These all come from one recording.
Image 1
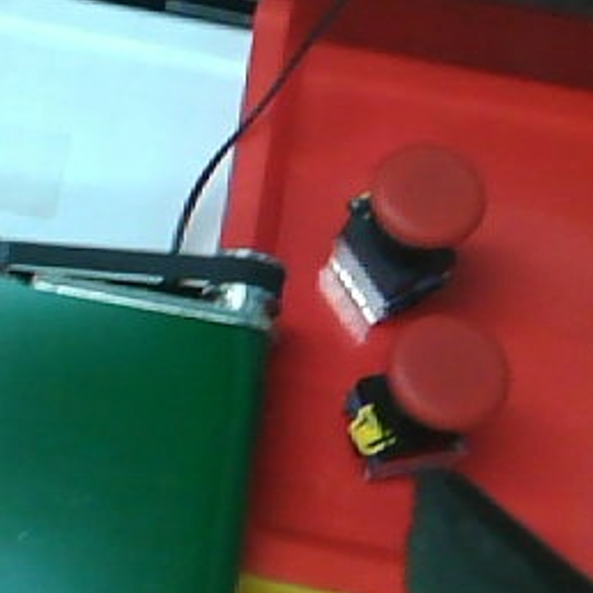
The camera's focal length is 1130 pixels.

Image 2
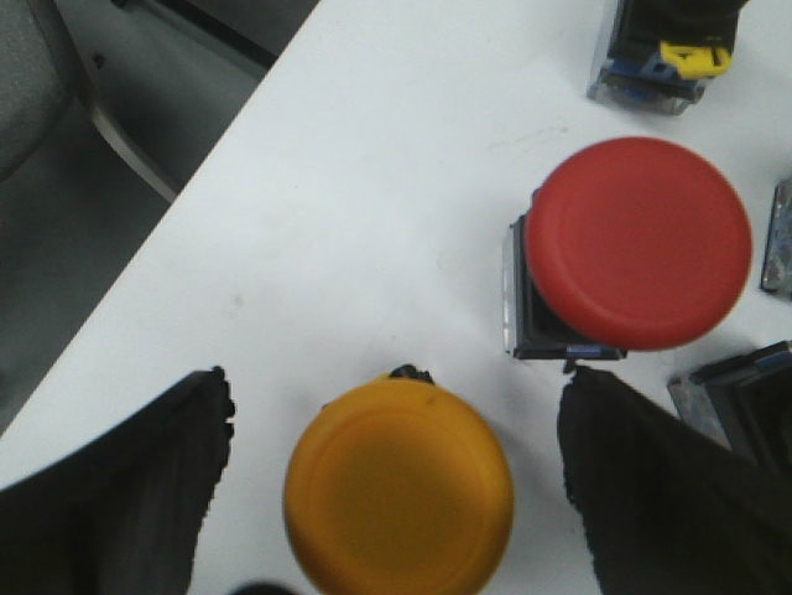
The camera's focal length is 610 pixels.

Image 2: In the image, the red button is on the right.
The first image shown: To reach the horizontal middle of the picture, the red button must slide left.
